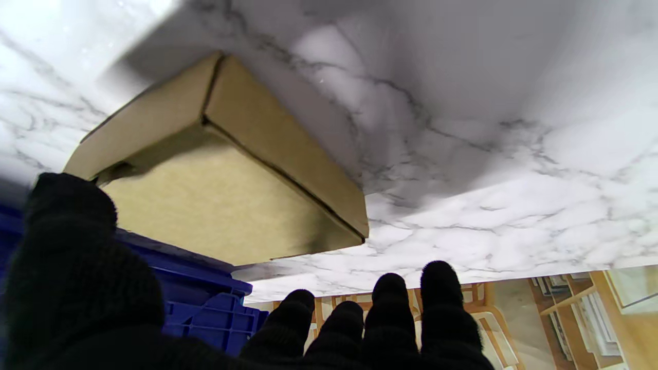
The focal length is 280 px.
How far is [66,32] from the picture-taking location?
3.42 inches

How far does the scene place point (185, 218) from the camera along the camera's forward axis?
0.131 m

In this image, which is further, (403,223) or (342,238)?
(403,223)

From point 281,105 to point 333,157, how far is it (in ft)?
0.132

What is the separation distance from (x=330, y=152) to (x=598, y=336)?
674 millimetres

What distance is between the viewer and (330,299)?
71.2cm

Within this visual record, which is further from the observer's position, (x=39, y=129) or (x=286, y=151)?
(x=39, y=129)

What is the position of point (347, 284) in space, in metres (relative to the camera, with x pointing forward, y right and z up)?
(0.382, 0.034, -0.120)

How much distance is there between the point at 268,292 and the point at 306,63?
395 mm

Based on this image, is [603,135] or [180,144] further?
[603,135]

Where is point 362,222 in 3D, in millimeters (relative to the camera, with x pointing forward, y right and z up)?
(151, 21, -14)

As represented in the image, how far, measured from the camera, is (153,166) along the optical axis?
3.70 inches

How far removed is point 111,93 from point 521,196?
0.216 m

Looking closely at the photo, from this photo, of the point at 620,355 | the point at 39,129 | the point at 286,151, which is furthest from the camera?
the point at 620,355

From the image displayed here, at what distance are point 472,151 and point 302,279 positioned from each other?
28.0 centimetres

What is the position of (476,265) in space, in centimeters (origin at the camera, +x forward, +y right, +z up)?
(29.4, 16.1, -7.2)

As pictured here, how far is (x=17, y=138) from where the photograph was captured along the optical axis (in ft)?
0.435

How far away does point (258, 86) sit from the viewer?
10.0 cm

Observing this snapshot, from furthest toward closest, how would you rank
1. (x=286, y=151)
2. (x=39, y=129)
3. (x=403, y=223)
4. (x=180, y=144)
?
(x=403, y=223), (x=39, y=129), (x=286, y=151), (x=180, y=144)

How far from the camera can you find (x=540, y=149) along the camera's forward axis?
5.21 inches

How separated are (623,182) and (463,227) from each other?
91 mm

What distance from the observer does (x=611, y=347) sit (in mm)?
486

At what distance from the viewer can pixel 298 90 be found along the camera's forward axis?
105mm
